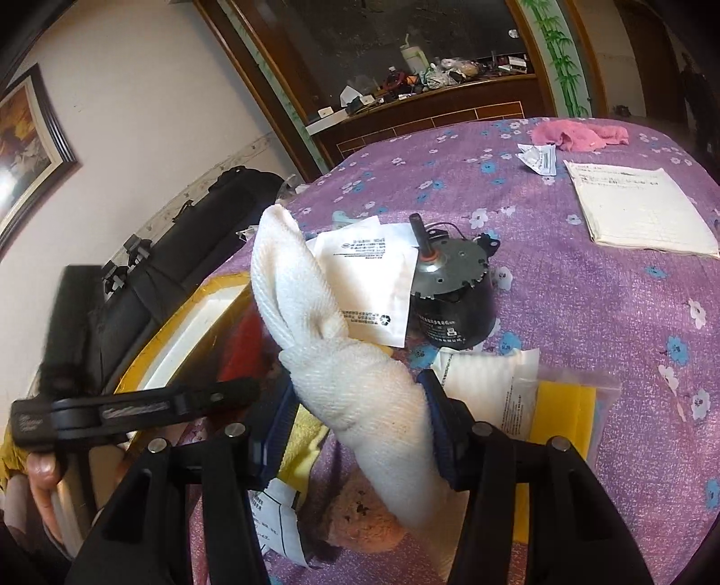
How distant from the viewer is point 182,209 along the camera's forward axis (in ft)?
4.105

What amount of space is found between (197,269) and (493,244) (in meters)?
1.313

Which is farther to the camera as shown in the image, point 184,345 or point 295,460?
point 184,345

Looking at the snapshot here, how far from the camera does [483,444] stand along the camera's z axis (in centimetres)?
7.1

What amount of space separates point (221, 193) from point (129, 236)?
1.877ft

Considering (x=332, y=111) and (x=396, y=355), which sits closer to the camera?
(x=396, y=355)

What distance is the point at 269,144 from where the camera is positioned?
166.2cm

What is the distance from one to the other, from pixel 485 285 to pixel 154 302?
1.296 m

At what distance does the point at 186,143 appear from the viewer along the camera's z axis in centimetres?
120.3

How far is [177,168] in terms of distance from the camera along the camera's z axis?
119.7 centimetres

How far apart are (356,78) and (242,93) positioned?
89.0 centimetres

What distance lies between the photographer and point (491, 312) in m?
0.169

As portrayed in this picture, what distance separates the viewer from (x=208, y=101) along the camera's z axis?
4.045 feet

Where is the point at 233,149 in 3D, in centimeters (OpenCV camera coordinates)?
(-81.3, -99.3, 146.4)

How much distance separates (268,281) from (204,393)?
0.282 feet

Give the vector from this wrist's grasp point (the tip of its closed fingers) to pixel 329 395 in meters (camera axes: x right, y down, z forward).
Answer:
(-0.012, -0.002, -0.031)

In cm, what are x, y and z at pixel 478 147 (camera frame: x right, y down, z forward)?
(22.2, -28.9, 42.3)

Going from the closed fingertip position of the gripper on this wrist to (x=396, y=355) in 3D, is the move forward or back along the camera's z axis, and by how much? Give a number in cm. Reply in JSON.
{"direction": "forward", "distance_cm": 6.5}

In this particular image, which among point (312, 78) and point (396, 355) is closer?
point (396, 355)

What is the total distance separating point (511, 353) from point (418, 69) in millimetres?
1378

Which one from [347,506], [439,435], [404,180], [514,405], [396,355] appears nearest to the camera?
[439,435]

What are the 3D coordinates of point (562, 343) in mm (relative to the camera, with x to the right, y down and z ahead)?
(130, 26, 140)

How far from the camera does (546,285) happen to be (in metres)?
0.171

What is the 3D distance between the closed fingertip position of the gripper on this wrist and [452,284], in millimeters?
73

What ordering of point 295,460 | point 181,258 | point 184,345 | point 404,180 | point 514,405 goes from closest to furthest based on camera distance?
point 514,405, point 295,460, point 184,345, point 404,180, point 181,258

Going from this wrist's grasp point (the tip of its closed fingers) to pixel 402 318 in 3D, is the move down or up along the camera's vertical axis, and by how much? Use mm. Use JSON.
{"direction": "up", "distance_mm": 27}

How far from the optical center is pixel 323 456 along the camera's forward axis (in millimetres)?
160
